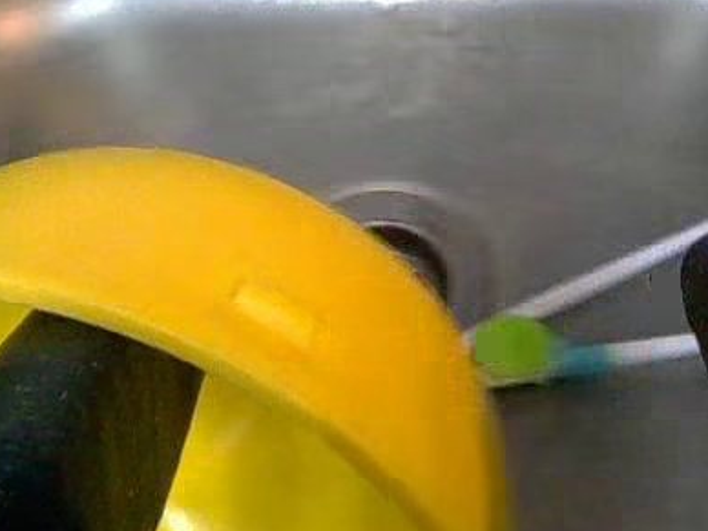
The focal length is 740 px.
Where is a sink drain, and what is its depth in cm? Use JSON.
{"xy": [435, 238], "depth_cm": 27.1}
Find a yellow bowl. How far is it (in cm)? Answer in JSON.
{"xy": [289, 511], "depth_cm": 12.7}
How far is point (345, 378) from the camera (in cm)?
6.8
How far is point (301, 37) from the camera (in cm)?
31.1
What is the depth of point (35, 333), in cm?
6.8
